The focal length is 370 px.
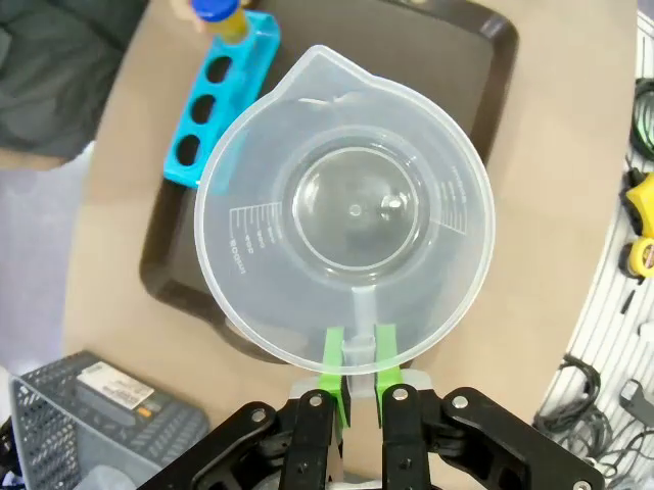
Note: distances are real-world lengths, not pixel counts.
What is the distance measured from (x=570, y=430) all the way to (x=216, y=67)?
0.708m

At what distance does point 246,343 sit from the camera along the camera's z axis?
343 millimetres

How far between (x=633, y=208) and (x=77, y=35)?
2.635 feet

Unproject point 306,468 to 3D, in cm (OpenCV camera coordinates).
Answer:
(-0.6, 5.3, 8.1)

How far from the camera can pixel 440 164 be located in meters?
0.124

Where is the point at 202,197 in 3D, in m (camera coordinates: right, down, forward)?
(-0.037, -0.016, 0.105)

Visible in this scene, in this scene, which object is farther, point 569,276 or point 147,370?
point 147,370

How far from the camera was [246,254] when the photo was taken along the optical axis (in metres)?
0.135

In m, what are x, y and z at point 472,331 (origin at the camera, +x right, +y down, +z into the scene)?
(0.150, 0.084, 0.361)

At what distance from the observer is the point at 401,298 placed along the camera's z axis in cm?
15.3

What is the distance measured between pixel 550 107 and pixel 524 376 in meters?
0.297

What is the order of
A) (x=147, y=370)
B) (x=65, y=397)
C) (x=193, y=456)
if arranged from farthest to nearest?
(x=147, y=370)
(x=65, y=397)
(x=193, y=456)

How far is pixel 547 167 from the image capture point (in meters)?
0.336

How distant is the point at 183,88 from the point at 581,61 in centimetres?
45.0

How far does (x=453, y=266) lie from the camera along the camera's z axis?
0.414 ft

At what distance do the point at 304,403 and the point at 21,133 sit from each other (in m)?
0.478

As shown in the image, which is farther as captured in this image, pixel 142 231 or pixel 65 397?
pixel 142 231

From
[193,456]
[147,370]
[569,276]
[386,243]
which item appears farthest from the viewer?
[147,370]

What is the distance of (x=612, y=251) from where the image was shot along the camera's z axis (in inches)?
18.28

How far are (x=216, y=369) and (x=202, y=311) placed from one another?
0.077 metres

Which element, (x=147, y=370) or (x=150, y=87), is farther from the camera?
(x=147, y=370)

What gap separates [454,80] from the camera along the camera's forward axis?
32.8 centimetres

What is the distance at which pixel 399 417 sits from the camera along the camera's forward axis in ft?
0.310
